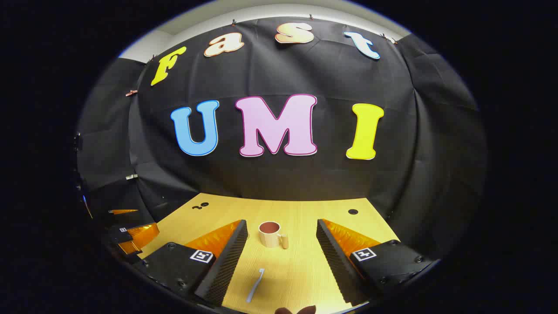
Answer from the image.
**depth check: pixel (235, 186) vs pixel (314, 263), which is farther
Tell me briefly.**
In this photo, of pixel (235, 186) and pixel (314, 263), the more distant one is pixel (235, 186).

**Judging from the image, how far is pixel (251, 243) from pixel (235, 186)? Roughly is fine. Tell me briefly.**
Straight-line distance, pixel (251, 243) to pixel (235, 186): 413 mm.

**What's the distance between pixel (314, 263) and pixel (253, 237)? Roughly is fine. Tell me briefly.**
The Euclidean distance from pixel (314, 263) to pixel (253, 237) measures 270 mm.

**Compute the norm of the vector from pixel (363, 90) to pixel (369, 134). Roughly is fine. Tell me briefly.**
Pixel (363, 90) and pixel (369, 134) are 229 mm apart.

